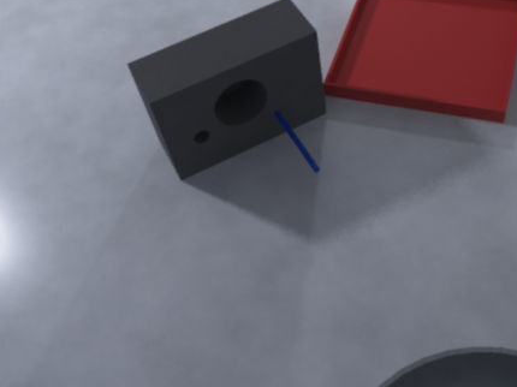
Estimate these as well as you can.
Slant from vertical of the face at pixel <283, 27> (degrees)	90 degrees
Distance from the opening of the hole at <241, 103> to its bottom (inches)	1.3 inches
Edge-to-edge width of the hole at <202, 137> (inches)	0.5 inches
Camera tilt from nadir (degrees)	37 degrees
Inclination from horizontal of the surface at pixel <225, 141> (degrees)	90 degrees
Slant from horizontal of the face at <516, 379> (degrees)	69 degrees
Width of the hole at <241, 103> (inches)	1.6 inches
